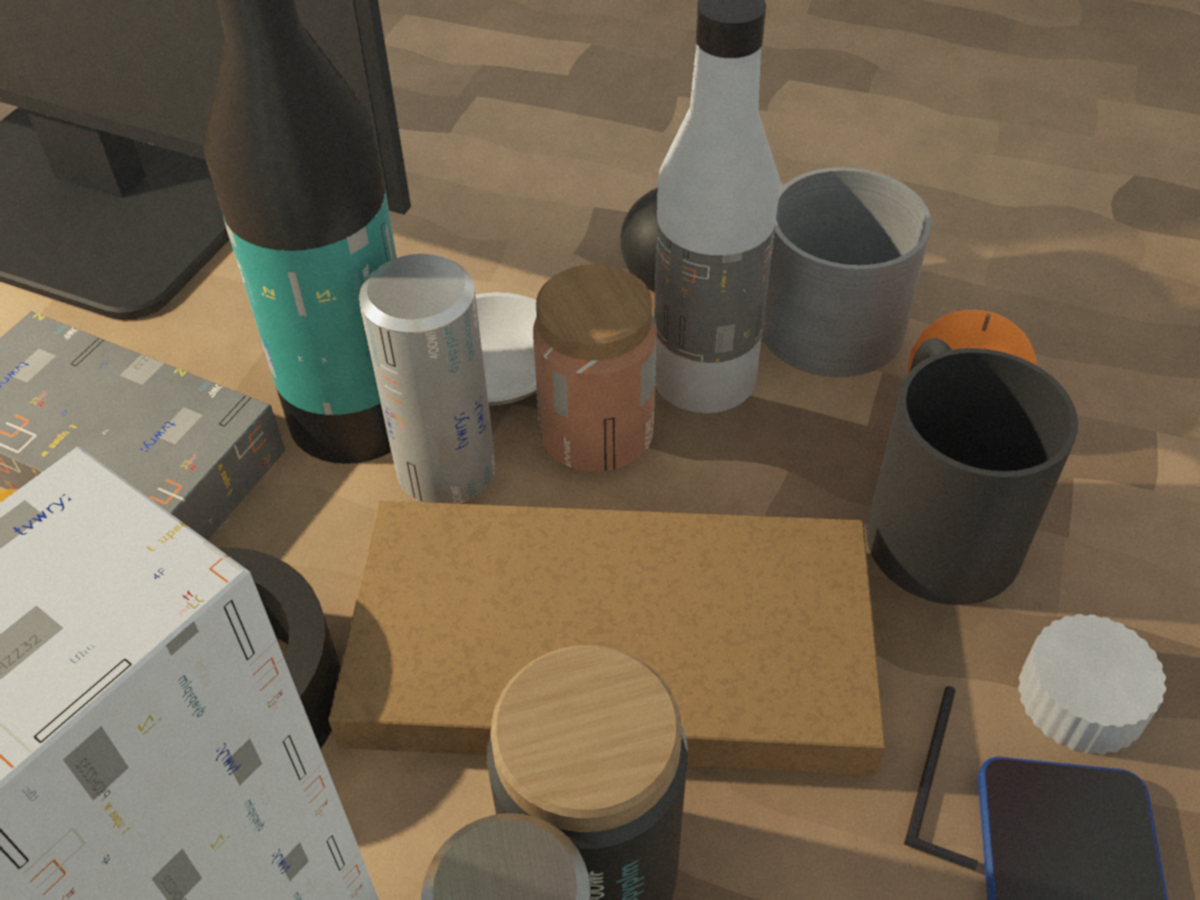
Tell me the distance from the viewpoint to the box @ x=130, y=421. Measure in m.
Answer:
0.643 meters.
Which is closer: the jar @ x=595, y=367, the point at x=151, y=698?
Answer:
The point at x=151, y=698.
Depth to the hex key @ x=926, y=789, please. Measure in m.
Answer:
0.541 meters.
